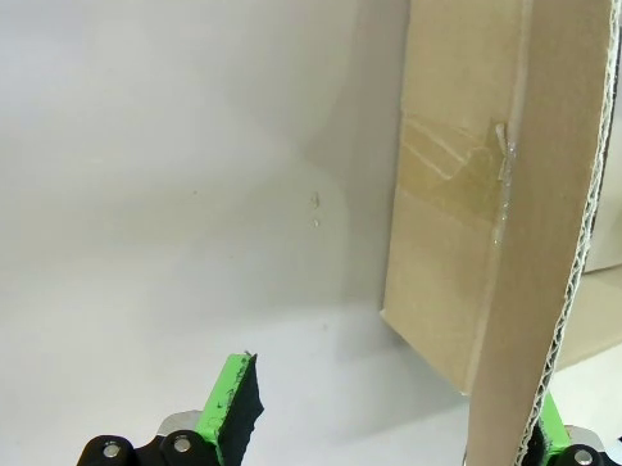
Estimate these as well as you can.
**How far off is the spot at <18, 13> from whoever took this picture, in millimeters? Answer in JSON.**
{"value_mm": 189}

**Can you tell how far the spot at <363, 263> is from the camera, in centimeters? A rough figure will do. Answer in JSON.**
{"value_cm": 31}

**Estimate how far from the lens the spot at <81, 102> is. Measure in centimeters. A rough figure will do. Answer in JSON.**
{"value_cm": 22}

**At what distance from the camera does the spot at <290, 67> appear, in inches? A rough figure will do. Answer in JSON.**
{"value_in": 10}

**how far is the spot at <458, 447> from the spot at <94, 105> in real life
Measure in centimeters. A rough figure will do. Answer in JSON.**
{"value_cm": 43}

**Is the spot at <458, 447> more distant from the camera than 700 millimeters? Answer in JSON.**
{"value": false}

